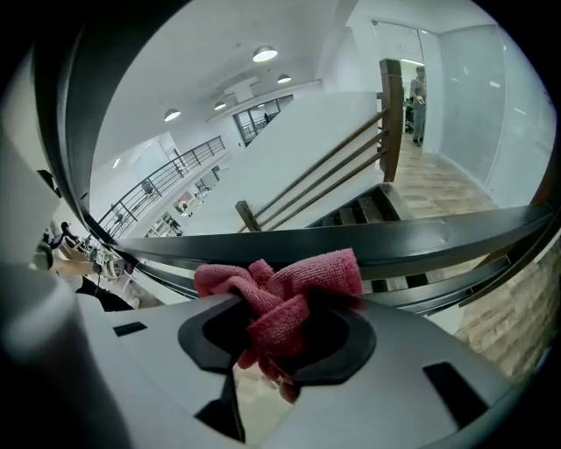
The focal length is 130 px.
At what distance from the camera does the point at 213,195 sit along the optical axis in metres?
2.18

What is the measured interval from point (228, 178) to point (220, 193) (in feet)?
1.23

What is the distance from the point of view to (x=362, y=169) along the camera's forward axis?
136.2 centimetres

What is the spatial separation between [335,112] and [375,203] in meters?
1.11

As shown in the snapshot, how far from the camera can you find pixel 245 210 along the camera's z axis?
216.6 centimetres

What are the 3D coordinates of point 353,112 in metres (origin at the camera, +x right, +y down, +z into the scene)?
(0.765, -1.095, 1.005)

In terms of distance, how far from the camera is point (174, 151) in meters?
4.59

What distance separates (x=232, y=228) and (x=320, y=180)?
6.518 ft

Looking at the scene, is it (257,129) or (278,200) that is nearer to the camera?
(278,200)

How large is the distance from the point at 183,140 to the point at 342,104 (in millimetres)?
6630

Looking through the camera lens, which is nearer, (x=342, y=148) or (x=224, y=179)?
(x=342, y=148)

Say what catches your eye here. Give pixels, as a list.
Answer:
- bunched red cloth [279,295]
- dark rail [422,238]

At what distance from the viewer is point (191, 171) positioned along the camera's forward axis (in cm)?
514.7

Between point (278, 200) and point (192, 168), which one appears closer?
point (278, 200)

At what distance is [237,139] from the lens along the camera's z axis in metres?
6.95

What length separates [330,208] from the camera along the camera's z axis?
1849 millimetres

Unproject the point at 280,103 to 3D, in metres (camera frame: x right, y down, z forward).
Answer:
(0.156, -6.067, 5.537)

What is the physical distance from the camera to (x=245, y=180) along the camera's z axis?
1.86 metres
